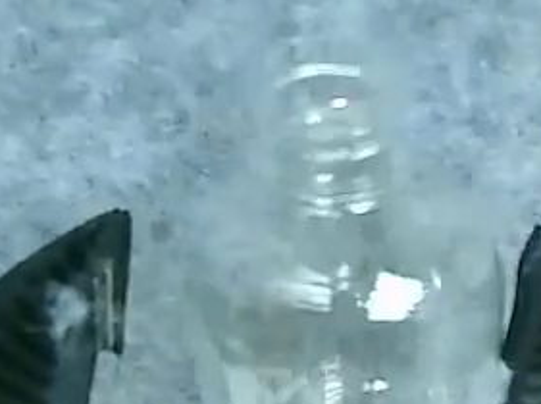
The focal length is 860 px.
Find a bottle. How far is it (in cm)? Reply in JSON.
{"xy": [341, 326], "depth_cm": 13.7}
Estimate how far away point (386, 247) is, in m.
0.129
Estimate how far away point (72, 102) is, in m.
0.130
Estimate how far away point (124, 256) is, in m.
0.116
